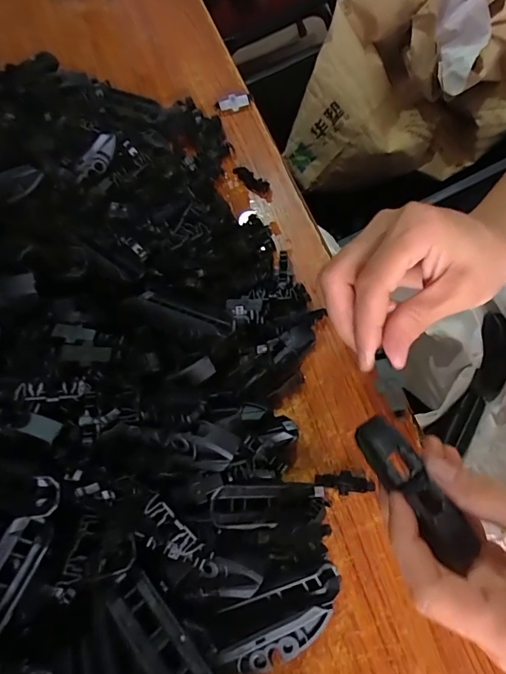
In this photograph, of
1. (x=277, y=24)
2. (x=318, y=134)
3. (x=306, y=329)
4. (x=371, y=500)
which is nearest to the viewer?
(x=371, y=500)

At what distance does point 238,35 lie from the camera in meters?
0.83

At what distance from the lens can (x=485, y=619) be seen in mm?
157

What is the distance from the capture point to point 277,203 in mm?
342

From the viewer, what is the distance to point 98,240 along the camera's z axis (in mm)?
317

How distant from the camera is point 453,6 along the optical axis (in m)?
0.59

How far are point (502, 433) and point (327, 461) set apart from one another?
0.19 m

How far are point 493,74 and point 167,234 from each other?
0.74m

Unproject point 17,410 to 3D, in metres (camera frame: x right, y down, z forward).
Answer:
(-0.125, 0.039, 0.253)

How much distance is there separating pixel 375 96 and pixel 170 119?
0.49 metres

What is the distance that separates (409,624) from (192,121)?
0.40 m

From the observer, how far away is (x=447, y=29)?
2.153 feet

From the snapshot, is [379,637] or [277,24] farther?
[277,24]

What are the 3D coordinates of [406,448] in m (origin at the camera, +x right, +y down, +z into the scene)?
(0.075, 0.053, 0.202)

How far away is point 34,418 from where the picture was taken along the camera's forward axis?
0.818 ft

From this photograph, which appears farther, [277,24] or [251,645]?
[277,24]

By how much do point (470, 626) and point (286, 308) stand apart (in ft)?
0.64

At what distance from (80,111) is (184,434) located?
29.6cm

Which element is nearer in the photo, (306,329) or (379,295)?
(379,295)

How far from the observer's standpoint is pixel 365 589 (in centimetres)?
24.5

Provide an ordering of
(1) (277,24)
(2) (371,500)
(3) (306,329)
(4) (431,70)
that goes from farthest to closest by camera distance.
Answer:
(1) (277,24), (4) (431,70), (3) (306,329), (2) (371,500)

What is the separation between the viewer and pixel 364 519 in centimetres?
25.6

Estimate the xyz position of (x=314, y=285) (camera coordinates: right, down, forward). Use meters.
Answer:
(0.047, -0.038, 0.309)
